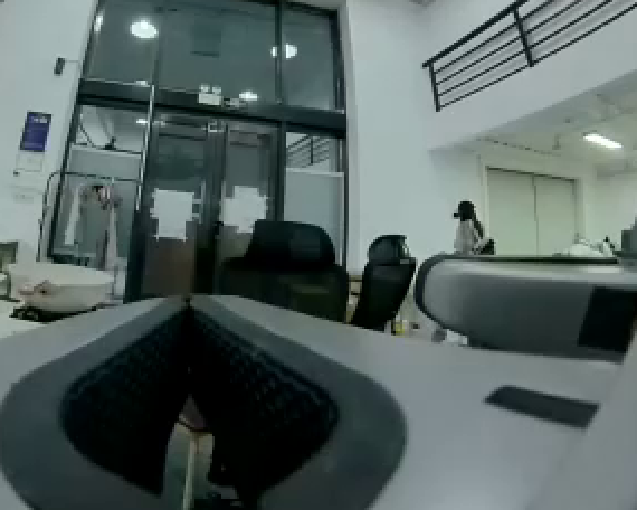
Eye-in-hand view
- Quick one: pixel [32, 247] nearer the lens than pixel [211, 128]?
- yes
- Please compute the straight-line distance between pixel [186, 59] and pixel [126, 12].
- around 1.04 m
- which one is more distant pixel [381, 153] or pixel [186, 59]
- pixel [381, 153]
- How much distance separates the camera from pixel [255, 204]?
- around 3.70 m
